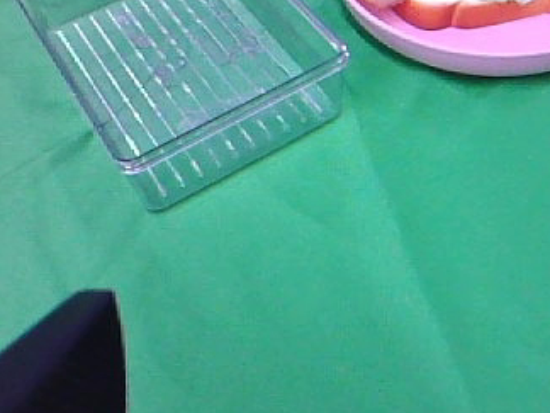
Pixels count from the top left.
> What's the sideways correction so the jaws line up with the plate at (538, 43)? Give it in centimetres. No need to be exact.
12 centimetres to the right
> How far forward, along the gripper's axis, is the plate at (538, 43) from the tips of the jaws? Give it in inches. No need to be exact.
about 15 inches
